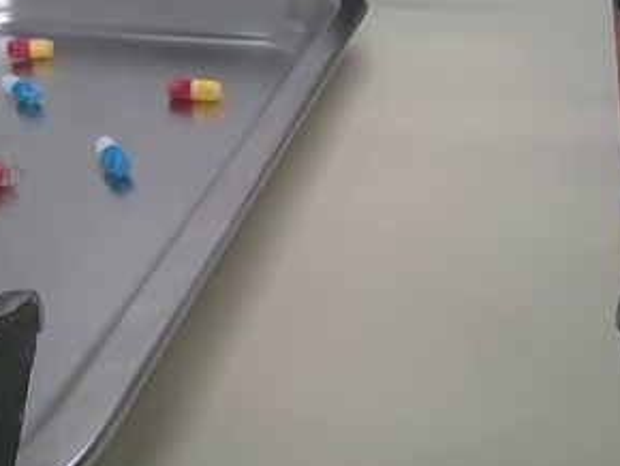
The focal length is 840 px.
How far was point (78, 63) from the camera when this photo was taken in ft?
1.14

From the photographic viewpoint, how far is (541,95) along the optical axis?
12.19 inches

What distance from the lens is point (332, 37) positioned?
294 mm

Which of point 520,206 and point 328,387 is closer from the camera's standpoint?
point 328,387

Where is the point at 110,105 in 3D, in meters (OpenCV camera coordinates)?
(-0.073, -0.047, 0.309)

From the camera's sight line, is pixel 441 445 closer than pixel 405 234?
Yes

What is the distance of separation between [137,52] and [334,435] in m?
0.23

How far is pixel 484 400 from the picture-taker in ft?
0.58

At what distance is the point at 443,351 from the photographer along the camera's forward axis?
192mm

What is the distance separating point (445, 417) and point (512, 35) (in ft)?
0.75

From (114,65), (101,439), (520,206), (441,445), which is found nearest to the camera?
(101,439)

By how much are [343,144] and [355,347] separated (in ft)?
0.34

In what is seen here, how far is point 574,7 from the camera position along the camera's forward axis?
0.39 metres

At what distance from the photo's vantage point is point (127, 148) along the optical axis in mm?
279

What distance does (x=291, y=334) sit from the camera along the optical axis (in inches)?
7.76

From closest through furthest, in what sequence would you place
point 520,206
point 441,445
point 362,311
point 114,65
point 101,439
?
point 101,439, point 441,445, point 362,311, point 520,206, point 114,65

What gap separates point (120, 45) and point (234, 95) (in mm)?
80

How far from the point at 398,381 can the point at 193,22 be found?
0.24 meters

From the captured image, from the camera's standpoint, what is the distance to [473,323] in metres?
0.20

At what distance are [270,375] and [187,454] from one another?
0.092 feet

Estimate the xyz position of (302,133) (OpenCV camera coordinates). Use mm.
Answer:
(-2, -34, 286)

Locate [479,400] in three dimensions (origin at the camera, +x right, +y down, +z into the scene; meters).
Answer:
(0.036, 0.035, 0.178)

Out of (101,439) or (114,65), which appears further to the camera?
(114,65)
